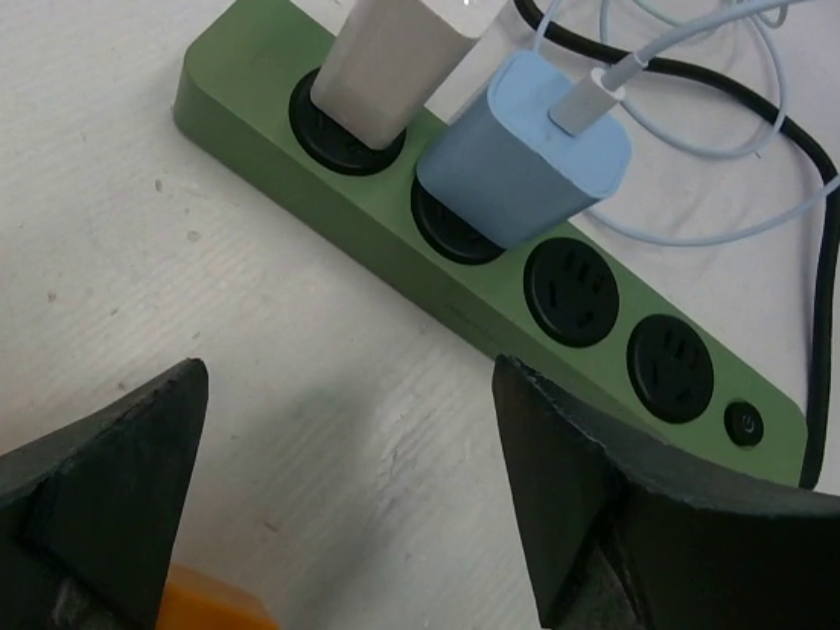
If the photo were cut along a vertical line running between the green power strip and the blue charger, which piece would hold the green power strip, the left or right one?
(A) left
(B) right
(A) left
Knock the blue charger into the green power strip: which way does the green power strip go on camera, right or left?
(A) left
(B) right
(A) left
